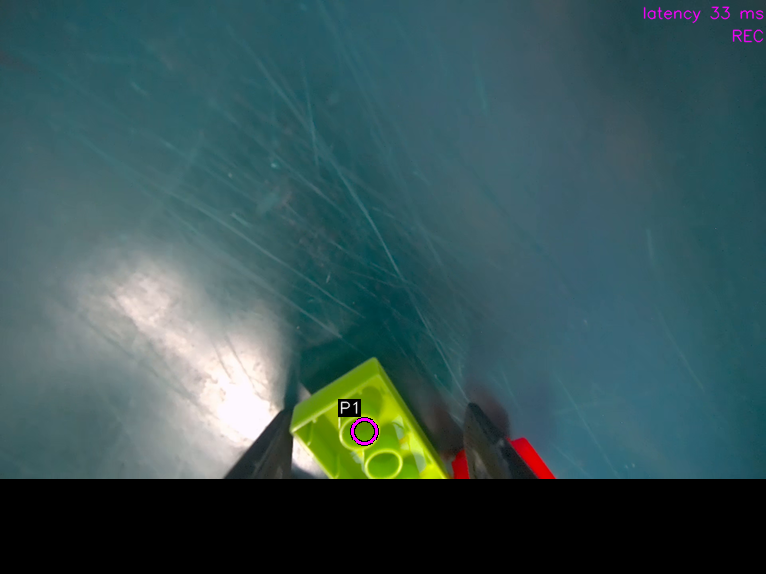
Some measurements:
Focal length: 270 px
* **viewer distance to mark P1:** 3.4 inches
